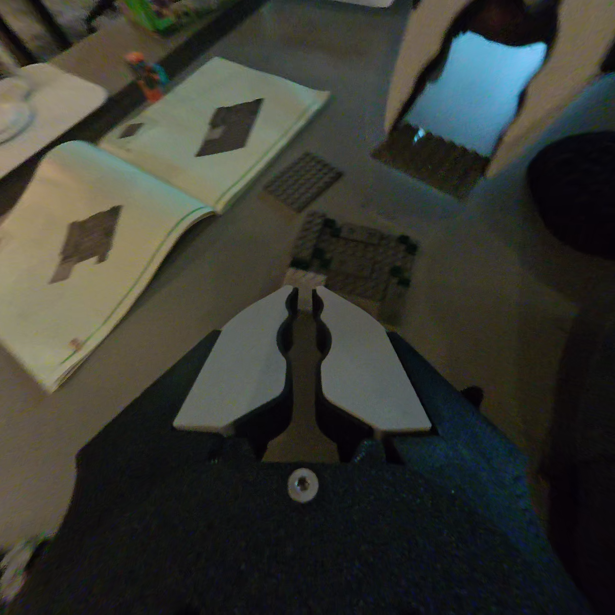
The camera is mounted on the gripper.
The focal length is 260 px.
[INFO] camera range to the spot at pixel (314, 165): 26 centimetres
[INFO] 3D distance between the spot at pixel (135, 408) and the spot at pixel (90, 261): 22 centimetres
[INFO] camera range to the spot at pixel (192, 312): 21 centimetres
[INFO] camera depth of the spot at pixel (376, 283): 21 centimetres
